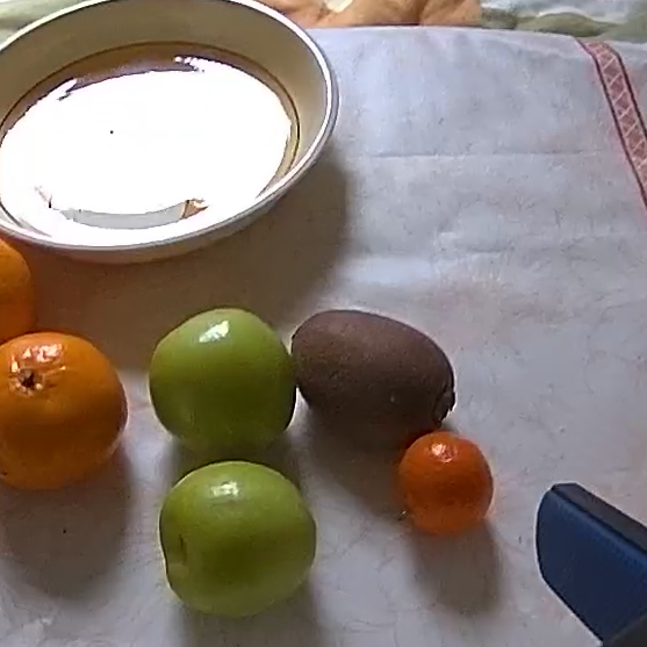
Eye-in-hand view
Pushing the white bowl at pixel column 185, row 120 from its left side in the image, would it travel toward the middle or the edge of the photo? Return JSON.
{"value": "the middle"}
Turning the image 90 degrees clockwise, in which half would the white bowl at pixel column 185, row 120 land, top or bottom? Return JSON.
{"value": "top"}
